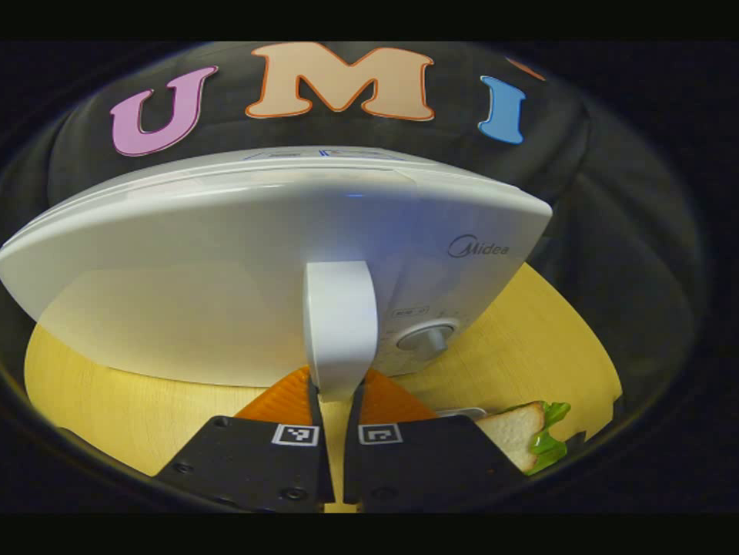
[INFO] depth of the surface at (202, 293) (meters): 0.084
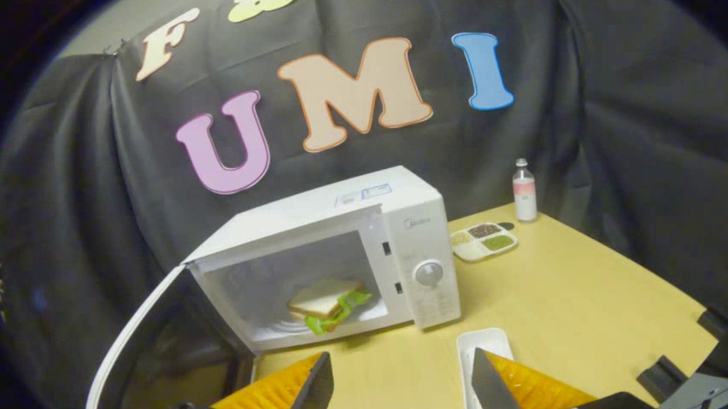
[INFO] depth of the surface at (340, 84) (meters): 0.670
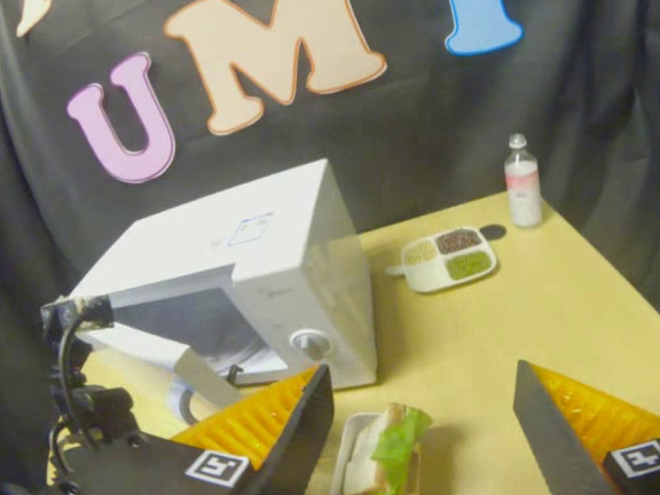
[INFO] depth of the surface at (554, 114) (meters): 0.591
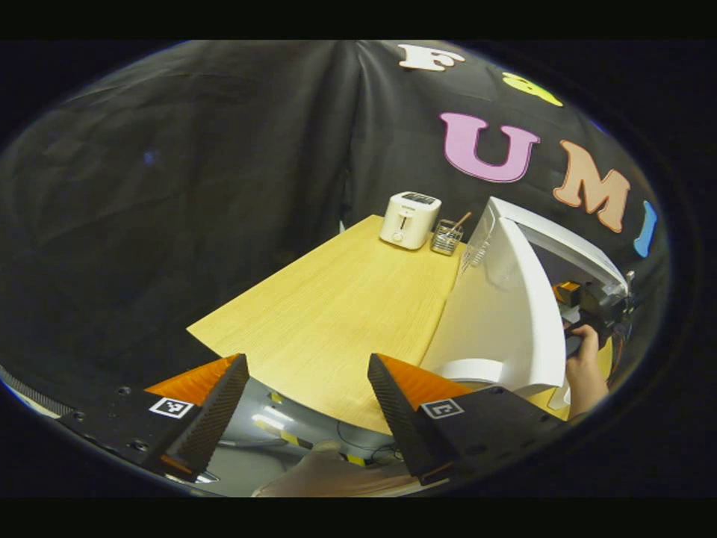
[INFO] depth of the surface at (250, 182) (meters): 0.489
